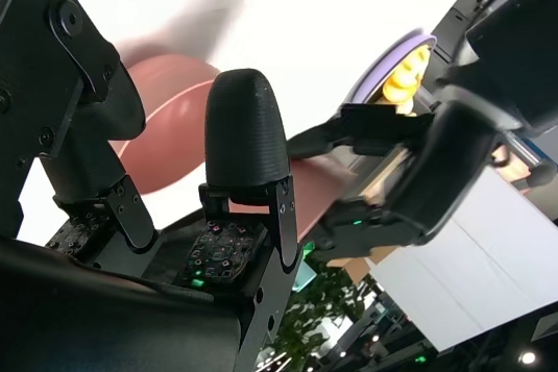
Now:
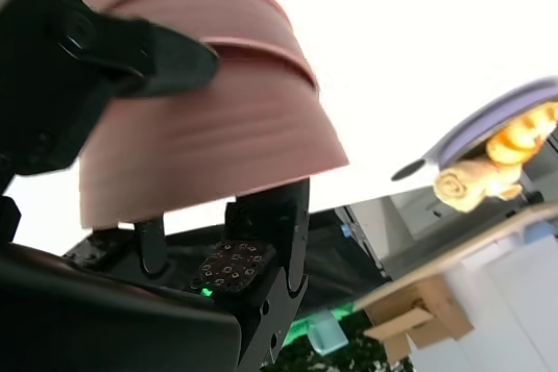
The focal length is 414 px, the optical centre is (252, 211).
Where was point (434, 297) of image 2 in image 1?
hidden
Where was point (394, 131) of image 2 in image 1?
[311, 100]
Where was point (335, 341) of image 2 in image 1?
[305, 277]
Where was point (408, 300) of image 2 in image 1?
hidden
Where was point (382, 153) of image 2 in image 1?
[306, 118]
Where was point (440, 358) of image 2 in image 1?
[395, 267]
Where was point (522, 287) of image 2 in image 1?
hidden
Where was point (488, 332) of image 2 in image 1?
hidden
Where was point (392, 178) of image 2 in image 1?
hidden
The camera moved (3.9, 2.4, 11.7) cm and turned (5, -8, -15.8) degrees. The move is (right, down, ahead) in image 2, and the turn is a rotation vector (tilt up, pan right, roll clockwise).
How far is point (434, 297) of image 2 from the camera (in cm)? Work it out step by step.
Same point in image 1: hidden, so can't triangulate
Depth by eye ~ 202.0 cm
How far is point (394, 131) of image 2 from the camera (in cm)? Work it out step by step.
Same point in image 1: (311, 100)
Lens distortion: small
Without the rotation = (311, 100) rotated by (-5, 8, 15.8) degrees = (393, 163)
Shift in y = 163 - 131 = 32 px
Pixels from centre = 163 - 211 = -48 px
Depth = (focal length * move down - pixels from centre * move ahead) / shift = (414 * 2.4 - (-48) * 11.7) / 32 = (993.6 - (-561.6)) / 32 = 1555.2 / 32 = 48.6 cm
